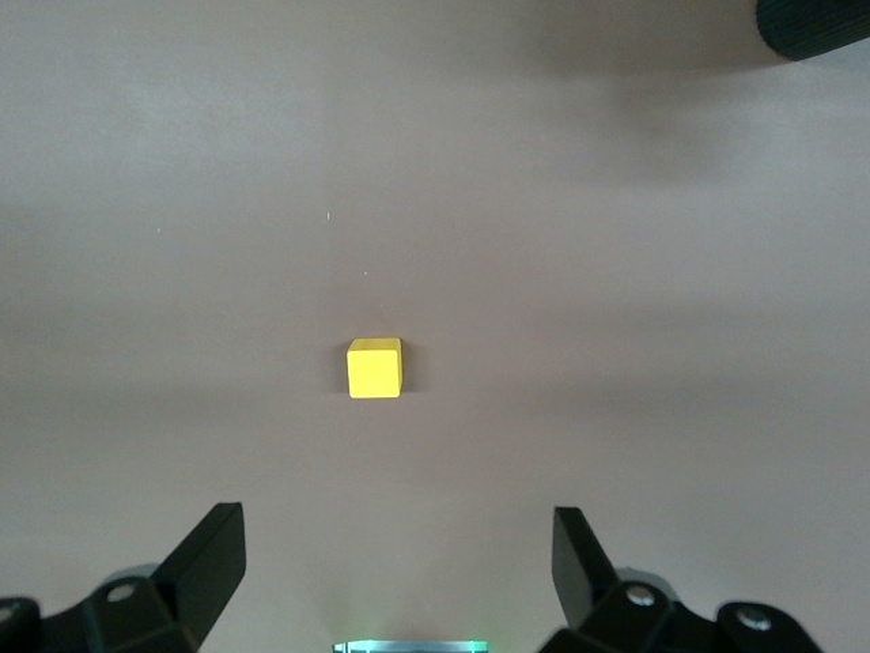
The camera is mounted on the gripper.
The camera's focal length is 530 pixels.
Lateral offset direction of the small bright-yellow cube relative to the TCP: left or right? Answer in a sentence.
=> Pretty sure it's left.
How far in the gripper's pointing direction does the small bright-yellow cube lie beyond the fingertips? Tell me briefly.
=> Roughly 34.4 cm ahead of the tips.
